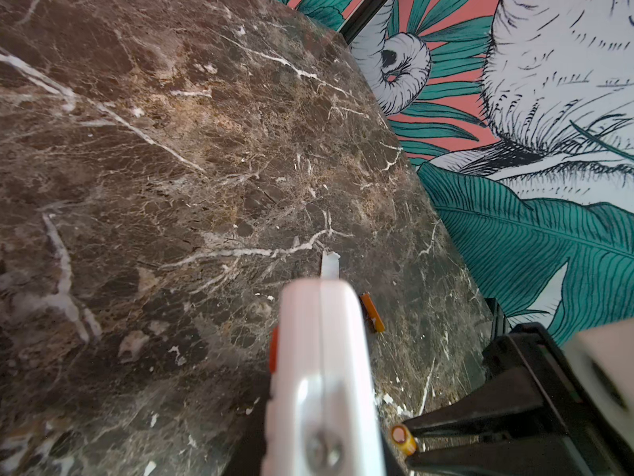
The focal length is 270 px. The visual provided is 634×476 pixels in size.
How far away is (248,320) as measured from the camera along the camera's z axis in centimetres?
20.8

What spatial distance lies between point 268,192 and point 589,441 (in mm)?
266

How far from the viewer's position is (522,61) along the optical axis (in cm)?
52.4

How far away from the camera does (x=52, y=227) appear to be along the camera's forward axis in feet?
0.478

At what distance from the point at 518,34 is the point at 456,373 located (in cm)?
59.7

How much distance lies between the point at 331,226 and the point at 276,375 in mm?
264

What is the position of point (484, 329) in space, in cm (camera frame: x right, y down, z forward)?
(33.8, 17.2, 55.3)

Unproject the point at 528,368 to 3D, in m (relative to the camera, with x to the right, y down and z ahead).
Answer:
(0.124, 0.071, 0.162)

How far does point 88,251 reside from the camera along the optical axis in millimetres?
153

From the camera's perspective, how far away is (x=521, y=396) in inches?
6.11

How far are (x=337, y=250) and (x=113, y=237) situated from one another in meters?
0.215

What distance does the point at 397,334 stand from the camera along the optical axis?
338 millimetres

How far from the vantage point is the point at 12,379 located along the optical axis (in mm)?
119

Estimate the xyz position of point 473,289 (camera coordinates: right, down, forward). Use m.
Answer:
(0.339, 0.103, 0.593)

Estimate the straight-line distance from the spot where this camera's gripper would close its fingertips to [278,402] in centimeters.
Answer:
3.6

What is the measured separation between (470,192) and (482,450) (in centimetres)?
59.9

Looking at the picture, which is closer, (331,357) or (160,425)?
(331,357)

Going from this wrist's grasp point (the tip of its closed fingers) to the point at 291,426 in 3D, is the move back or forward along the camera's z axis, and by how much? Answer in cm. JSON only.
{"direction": "back", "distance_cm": 3.7}

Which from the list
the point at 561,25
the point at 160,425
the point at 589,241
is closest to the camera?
the point at 160,425

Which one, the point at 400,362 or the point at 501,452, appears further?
the point at 400,362

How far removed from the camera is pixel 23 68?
160mm

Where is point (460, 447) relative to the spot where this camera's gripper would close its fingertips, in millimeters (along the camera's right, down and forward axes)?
(81, 58, 55)

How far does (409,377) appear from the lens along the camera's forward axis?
0.322m

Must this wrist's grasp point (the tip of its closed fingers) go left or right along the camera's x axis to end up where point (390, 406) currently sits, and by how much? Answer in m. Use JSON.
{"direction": "right", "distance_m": 0.078}

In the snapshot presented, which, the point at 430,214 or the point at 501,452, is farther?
the point at 430,214

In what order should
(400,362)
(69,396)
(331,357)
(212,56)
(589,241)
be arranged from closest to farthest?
(331,357), (69,396), (212,56), (400,362), (589,241)

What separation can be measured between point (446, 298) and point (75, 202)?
50.9cm
